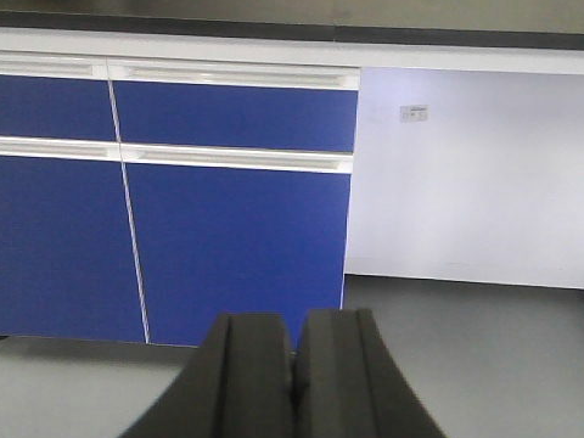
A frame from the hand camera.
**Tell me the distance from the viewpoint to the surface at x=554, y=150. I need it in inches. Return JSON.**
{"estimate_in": 50.8}

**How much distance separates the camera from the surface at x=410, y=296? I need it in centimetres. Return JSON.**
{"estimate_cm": 143.5}

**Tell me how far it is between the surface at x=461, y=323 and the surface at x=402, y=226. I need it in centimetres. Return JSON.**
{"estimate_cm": 25.7}

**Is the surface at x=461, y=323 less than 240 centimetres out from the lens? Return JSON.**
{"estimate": true}

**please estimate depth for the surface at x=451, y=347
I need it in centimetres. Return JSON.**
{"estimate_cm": 130.2}

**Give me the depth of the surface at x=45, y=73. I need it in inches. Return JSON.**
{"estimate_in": 37.0}

